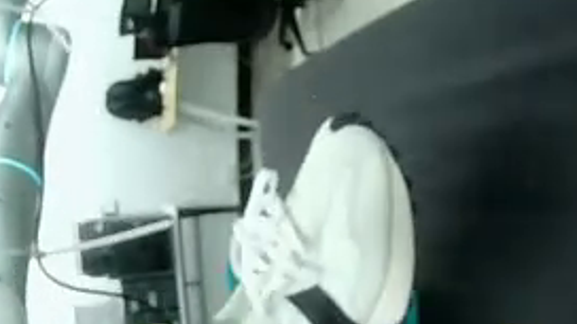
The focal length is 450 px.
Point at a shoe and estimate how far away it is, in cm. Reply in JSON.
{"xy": [323, 255], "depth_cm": 29.8}
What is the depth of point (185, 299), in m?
2.67
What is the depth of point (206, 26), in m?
2.04
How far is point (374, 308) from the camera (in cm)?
30.5
